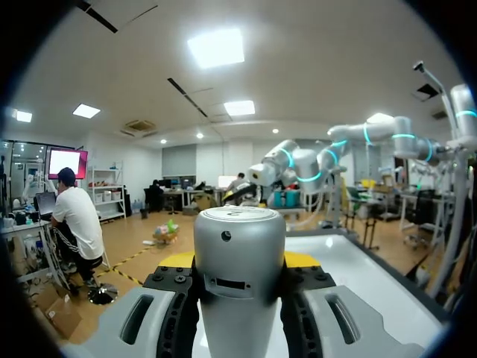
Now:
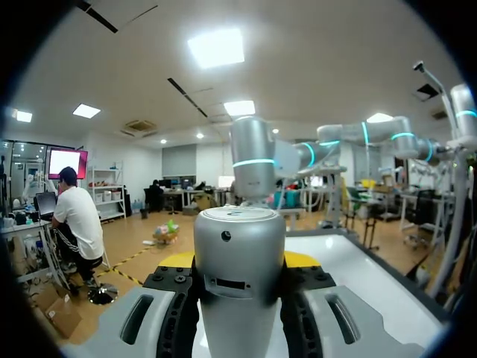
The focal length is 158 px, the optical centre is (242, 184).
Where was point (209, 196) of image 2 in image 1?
[209, 196]
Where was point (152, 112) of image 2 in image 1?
[152, 113]
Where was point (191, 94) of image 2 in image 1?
[191, 94]
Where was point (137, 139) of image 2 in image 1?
[137, 139]
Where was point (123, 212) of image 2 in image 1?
[123, 212]
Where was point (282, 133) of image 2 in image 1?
[282, 133]
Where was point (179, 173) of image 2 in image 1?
[179, 173]
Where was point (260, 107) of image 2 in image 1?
[260, 107]
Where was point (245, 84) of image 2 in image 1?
[245, 84]
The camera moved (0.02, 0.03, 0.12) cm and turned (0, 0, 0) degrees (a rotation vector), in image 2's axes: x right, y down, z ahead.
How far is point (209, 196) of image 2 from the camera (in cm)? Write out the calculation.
Same point in image 1: (209, 196)
Lens distortion: small
Corrected for the turn = (209, 196) rotated by (0, 0, 0) degrees = (209, 196)
Shift in x = 209 - 209 = 0 px, too small to triangulate
Estimated depth: about 376.8 cm
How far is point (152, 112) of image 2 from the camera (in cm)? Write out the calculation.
Same point in image 1: (152, 113)
Lens distortion: too large to triangulate
Estimated depth: about 284.0 cm
